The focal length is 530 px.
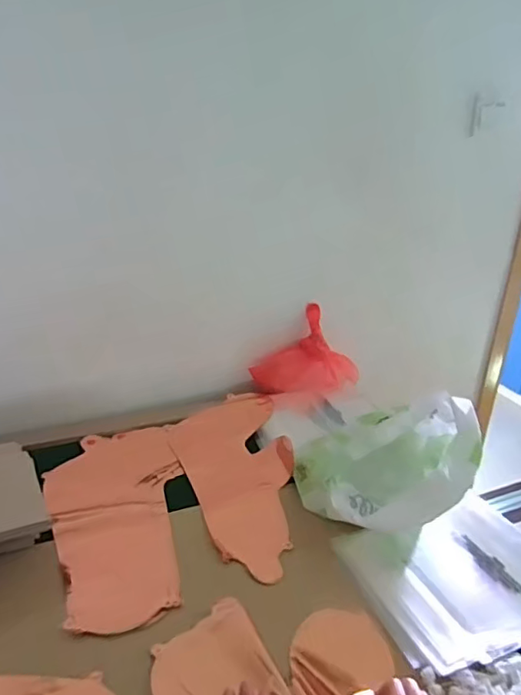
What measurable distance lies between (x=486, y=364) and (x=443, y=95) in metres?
0.691

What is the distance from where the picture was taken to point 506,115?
3.742 ft

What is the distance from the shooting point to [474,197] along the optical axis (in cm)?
122.2

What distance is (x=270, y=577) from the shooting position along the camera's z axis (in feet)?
2.280

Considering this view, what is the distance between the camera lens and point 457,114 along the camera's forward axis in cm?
113.2

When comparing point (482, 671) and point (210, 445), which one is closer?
point (482, 671)

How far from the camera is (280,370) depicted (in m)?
1.087

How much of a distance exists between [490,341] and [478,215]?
0.357m

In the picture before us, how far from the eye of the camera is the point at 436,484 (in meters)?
0.697

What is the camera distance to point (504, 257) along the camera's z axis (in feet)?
4.367

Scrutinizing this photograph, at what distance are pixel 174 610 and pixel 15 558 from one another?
0.766 ft

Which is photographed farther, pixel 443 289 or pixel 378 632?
pixel 443 289

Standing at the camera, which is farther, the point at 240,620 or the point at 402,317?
the point at 402,317

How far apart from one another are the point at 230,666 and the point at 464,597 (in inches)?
12.09

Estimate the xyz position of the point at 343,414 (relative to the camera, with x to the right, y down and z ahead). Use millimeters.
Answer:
(165, 133, 1056)

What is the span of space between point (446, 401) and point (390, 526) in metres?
0.226

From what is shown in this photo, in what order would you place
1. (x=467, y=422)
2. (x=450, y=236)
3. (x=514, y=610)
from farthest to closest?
(x=450, y=236) > (x=467, y=422) > (x=514, y=610)

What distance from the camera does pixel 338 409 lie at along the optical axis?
1059 mm

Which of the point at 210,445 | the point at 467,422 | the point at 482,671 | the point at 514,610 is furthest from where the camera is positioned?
the point at 210,445

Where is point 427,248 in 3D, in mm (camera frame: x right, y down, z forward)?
(392, -231, 1240)

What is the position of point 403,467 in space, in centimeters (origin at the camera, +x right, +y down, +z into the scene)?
(23.3, 19.6, 86.4)

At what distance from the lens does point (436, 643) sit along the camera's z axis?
2.002 ft

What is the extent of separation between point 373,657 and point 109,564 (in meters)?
0.352
